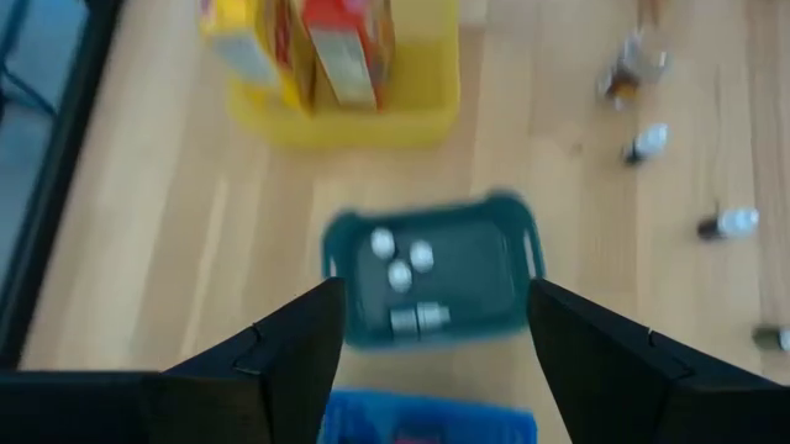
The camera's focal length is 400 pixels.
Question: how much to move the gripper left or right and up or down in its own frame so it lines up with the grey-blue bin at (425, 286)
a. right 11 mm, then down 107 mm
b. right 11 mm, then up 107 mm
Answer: a

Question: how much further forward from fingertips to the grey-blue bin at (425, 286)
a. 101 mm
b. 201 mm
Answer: b

